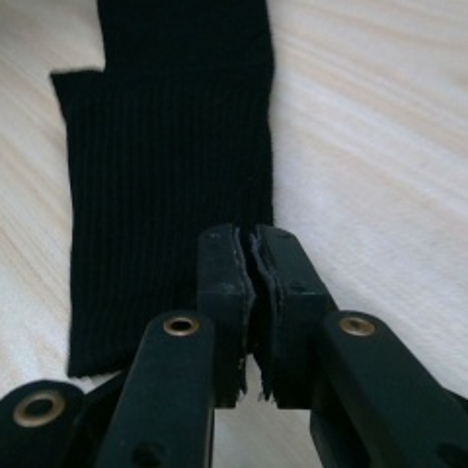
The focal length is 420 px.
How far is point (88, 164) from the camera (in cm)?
17.0
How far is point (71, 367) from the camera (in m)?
0.118
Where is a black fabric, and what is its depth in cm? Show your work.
Location: (164, 114)
Opposite edges: (71, 188), (270, 188)
Span in the image = 270 - 71 = 199 px
Actual span ≈ 7.7 cm
Distance from the camera = focal length × actual span / span in the image = 420 × 7.7 / 199 = 16.3 cm
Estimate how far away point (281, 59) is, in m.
0.184
